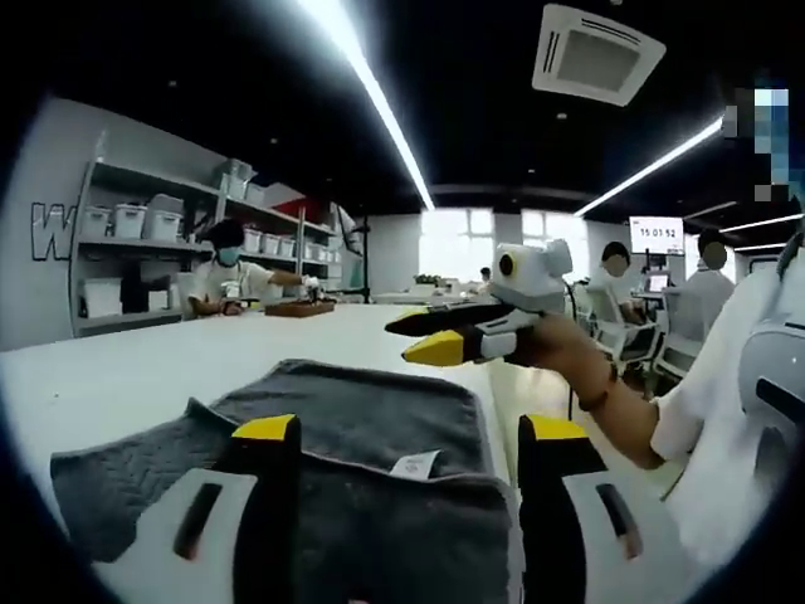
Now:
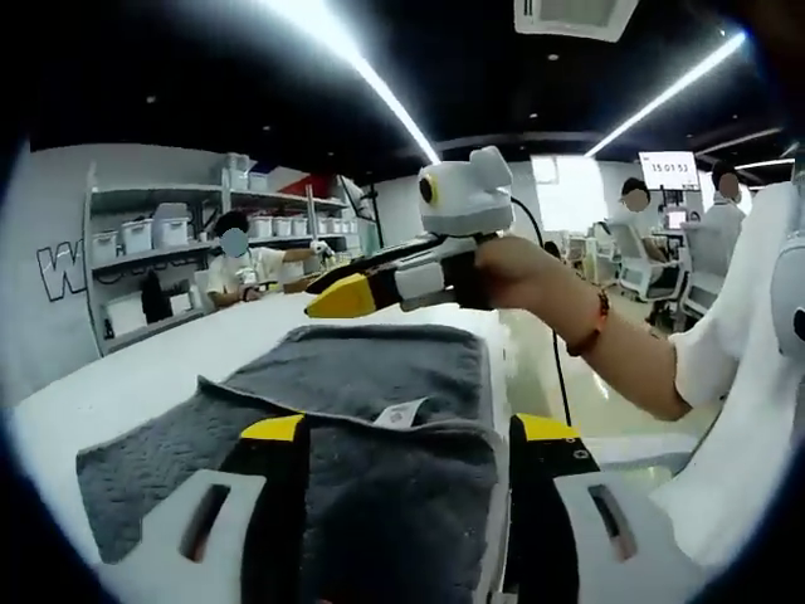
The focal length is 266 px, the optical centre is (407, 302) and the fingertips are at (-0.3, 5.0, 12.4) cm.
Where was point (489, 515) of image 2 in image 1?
[507, 553]
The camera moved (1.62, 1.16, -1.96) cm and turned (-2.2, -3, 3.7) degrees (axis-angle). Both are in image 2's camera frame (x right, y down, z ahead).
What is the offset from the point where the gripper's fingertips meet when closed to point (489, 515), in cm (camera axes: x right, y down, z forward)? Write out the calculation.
Match in image 1: (507, 553)
Lens distortion: too large to triangulate
Depth ≈ 13.3 cm
Right of the camera ≈ 5.7 cm
Down from the camera ≈ 14.7 cm
Offset = (right, down, depth) - fingertips = (5.7, 14.7, 13.3) - (-0.3, 5.0, 12.4) = (6.0, 9.7, 0.9) cm
Between the fingers? no
